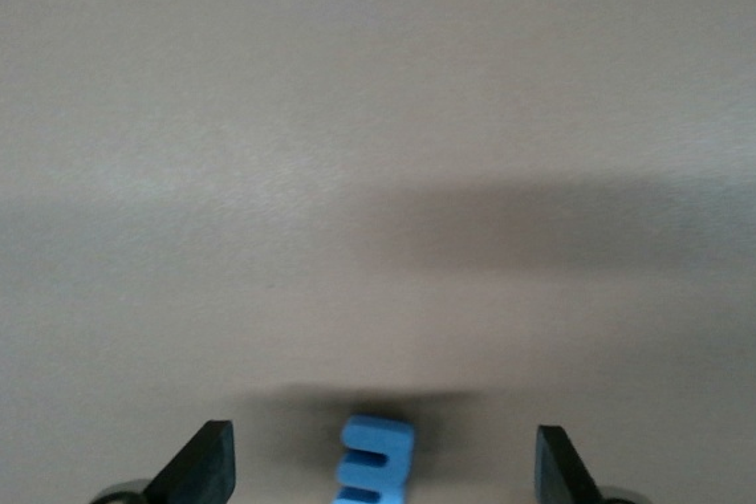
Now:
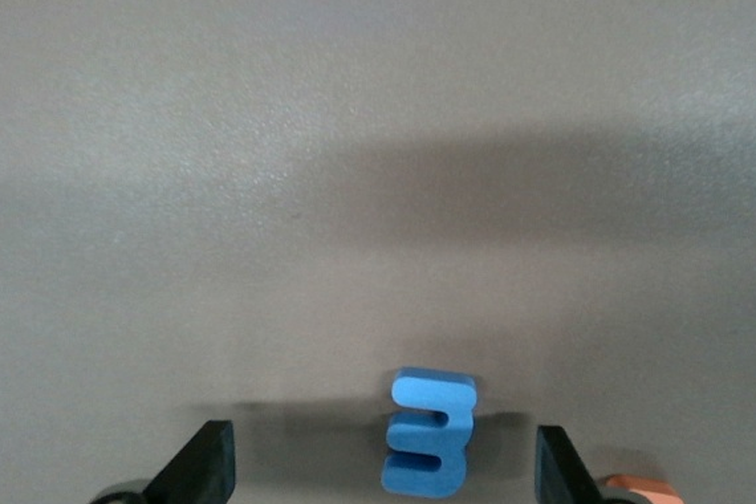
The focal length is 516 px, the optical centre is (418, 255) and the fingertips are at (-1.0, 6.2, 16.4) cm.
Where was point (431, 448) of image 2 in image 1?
[374, 485]
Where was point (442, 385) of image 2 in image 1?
[384, 432]
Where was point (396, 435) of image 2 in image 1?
[345, 472]
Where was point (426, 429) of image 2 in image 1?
[369, 468]
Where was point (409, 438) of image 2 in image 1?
[355, 475]
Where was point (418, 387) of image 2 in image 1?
[364, 434]
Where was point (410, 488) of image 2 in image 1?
out of view
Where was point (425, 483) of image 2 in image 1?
out of view
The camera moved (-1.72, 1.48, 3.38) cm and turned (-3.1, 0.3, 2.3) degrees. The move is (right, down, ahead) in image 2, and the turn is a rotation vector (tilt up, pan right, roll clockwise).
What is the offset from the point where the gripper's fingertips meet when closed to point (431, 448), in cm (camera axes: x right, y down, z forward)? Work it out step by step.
In image 1: (374, 485)
Lens distortion: small
With the camera's turn undone = (374, 485) rotated by (3.1, -0.3, -2.3) degrees = (381, 454)
Shift in x = 381 - 431 = -50 px
Pixels from centre = 381 - 418 = -37 px
Depth = (focal length · move right - pixels from centre · move ahead) / shift = (516 · (-1.72) - (-37) · 3.38) / (-50) = (-887.52 - (-125.06)) / (-50) = -762.46 / (-50) = 15.2 cm
Right of the camera = (x - centre x) · depth / focal length = (431 - 418) · 15.2 / 516 = 0.4 cm
Down from the camera = (y - centre y) · depth / focal length = (448 - 255) · 15.2 / 516 = 5.7 cm
From the fingertips = (right, down, depth) - fingertips = (0.4, 5.7, 15.2) - (-1.0, 6.2, 16.4) = (1.4, -0.5, -1.2) cm
Is that point where the fingertips would close? yes
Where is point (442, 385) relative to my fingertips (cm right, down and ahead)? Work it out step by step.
In image 1: (384, 432)
Lens distortion: small
With the camera's turn undone = (384, 432) rotated by (3.1, -0.3, -2.3) degrees = (388, 403)
Shift in x = 388 - 442 = -54 px
Pixels from centre = 388 - 418 = -30 px
Depth = (focal length · move right - pixels from centre · move ahead) / shift = (516 · (-1.72) - (-30) · 3.38) / (-54) = (-887.52 - (-101.4)) / (-54) = -786.12 / (-54) = 14.6 cm
Right of the camera = (x - centre x) · depth / focal length = (442 - 418) · 14.6 / 516 = 0.7 cm
Down from the camera = (y - centre y) · depth / focal length = (385 - 255) · 14.6 / 516 = 3.7 cm
From the fingertips = (right, down, depth) - fingertips = (0.7, 3.7, 14.6) - (-1.0, 6.2, 16.4) = (1.7, -2.5, -1.8) cm
Is that point where the fingertips would close? no
